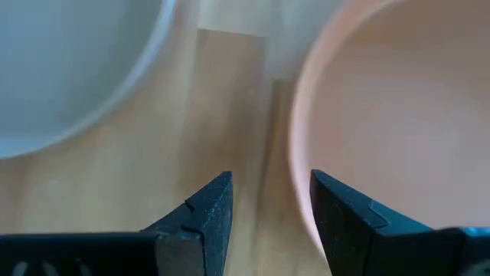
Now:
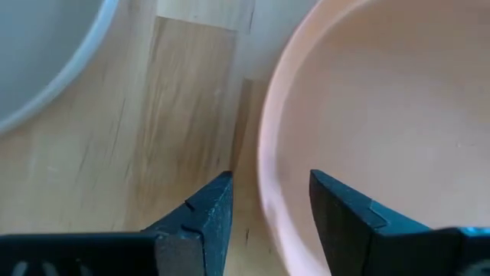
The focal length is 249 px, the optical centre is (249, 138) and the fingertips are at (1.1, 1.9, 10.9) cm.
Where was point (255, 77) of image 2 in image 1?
[283, 78]
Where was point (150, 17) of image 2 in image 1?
[192, 30]
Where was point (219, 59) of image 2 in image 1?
[251, 63]
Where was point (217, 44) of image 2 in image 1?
[249, 50]
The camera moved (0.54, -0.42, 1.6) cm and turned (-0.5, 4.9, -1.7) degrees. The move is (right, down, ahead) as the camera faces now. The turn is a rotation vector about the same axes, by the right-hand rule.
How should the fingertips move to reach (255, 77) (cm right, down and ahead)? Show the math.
Match in image 1: (283, 78)
Lens distortion: small
Without the rotation = (283, 78) rotated by (0.5, -4.9, 1.7) degrees = (263, 77)
Parallax in x = 263 - 255 = 8 px, too small to triangulate
Depth ≈ 11.9 cm
Right of the camera = (x - centre x) × depth / focal length = (255 - 249) × 11.9 / 249 = 0.3 cm
Down from the camera = (y - centre y) × depth / focal length = (77 - 138) × 11.9 / 249 = -2.9 cm
From the fingertips = (right, down, depth) - fingertips = (0.3, -2.9, 11.9) - (1.1, 1.9, 10.9) = (-0.8, -4.8, 1.0) cm
Between the fingers? no
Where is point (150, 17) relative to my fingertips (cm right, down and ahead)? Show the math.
Match in image 1: (192, 30)
Lens distortion: small
Without the rotation = (192, 30) rotated by (0.5, -4.9, 1.7) degrees = (172, 23)
Parallax in x = 172 - 150 = 22 px
Pixels from centre = 172 - 249 = -77 px
Depth = (focal length × move right - pixels from centre × move ahead) / parallax = (249 × 0.54 - (-77) × 1.6) / 22 = (134.46 - (-123.2)) / 22 = 257.66 / 22 = 11.7 cm
Right of the camera = (x - centre x) × depth / focal length = (150 - 249) × 11.7 / 249 = -4.7 cm
Down from the camera = (y - centre y) × depth / focal length = (17 - 138) × 11.7 / 249 = -5.7 cm
From the fingertips = (right, down, depth) - fingertips = (-4.7, -5.7, 11.7) - (1.1, 1.9, 10.9) = (-5.8, -7.6, 0.8) cm
Between the fingers? no
